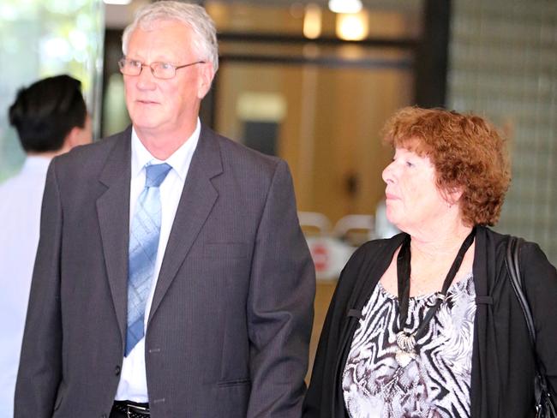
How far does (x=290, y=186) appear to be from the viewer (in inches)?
257

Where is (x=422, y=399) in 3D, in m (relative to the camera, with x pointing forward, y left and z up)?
(5.82, -0.42, -0.55)

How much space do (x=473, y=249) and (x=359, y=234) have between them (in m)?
14.0

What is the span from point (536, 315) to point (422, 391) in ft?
1.31

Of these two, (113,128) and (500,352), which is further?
(113,128)

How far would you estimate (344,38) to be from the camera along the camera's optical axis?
14828 millimetres

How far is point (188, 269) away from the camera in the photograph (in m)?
6.09

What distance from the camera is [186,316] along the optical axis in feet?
19.9

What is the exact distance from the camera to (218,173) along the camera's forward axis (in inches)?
251

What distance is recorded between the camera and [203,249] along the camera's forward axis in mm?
6141

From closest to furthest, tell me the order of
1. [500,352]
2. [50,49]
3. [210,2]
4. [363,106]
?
1. [500,352]
2. [50,49]
3. [210,2]
4. [363,106]

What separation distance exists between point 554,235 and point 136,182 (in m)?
8.24

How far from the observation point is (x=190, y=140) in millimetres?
6500

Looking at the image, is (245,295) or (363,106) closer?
(245,295)

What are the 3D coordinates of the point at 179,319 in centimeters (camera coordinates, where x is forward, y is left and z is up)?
(604, 30, -33)

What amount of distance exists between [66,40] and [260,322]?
225 inches

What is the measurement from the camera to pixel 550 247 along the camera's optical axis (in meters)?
14.2

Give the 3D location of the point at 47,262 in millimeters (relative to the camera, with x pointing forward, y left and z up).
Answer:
(6391, 737, -171)

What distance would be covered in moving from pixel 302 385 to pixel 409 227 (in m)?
0.62

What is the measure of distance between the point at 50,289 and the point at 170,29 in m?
0.91

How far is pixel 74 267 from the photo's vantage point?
6.32 m

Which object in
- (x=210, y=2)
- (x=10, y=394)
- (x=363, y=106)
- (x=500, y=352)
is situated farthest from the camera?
(x=363, y=106)
